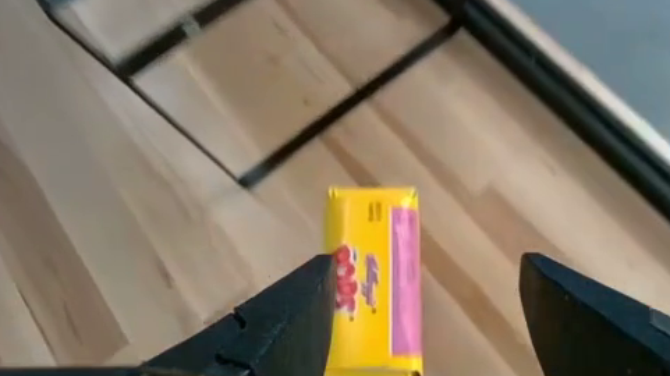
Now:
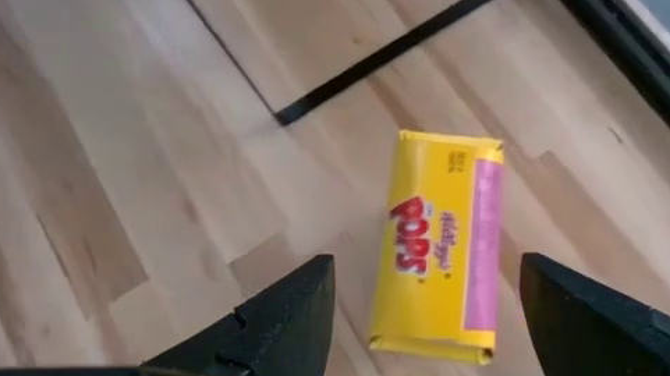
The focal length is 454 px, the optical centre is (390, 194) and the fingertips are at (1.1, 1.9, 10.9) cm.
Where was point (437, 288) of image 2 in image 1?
[365, 323]
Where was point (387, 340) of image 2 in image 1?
[327, 373]
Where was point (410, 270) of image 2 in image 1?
[342, 309]
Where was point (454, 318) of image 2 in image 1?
[383, 347]
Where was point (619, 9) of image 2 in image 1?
[534, 53]
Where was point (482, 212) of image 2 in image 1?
[401, 252]
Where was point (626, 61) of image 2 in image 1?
[548, 98]
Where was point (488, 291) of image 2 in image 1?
[412, 320]
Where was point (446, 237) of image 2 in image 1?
[370, 277]
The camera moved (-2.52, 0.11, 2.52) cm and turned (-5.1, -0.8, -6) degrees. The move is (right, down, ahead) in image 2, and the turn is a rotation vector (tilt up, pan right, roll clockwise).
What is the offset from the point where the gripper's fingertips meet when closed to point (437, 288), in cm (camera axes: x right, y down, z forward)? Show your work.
Same point in image 1: (365, 323)
Lens distortion: small
With the camera's turn undone = (365, 323) rotated by (5.1, 0.8, 6) degrees = (361, 277)
Parallax in x = 361 - 437 = -76 px
Pixels from centre = 361 - 390 = -29 px
Depth = (focal length * move right - pixels from centre * move ahead) / parallax = (454 * (-2.52) - (-29) * 2.52) / (-76) = (-1144.08 - (-73.08)) / (-76) = -1071 / (-76) = 14.1 cm
Right of the camera = (x - centre x) * depth / focal length = (437 - 390) * 14.1 / 454 = 1.5 cm
Down from the camera = (y - centre y) * depth / focal length = (288 - 194) * 14.1 / 454 = 2.9 cm
From the fingertips = (right, down, depth) - fingertips = (1.5, 2.9, 14.1) - (1.1, 1.9, 10.9) = (0.4, 1.0, 3.2) cm
Between the fingers? no
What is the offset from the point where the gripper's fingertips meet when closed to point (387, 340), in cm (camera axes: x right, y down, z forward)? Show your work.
Same point in image 1: (327, 373)
Lens distortion: small
With the camera's turn undone = (327, 373) rotated by (5.1, 0.8, 6) degrees = (319, 321)
Parallax in x = 319 - 387 = -68 px
Pixels from centre = 319 - 390 = -71 px
Depth = (focal length * move right - pixels from centre * move ahead) / parallax = (454 * (-2.52) - (-71) * 2.52) / (-68) = (-1144.08 - (-178.92)) / (-68) = -965.16 / (-68) = 14.2 cm
Right of the camera = (x - centre x) * depth / focal length = (387 - 390) * 14.2 / 454 = -0.1 cm
Down from the camera = (y - centre y) * depth / focal length = (340 - 194) * 14.2 / 454 = 4.6 cm
From the fingertips = (right, down, depth) - fingertips = (-0.1, 4.6, 14.2) - (1.1, 1.9, 10.9) = (-1.2, 2.7, 3.3) cm
Between the fingers? no
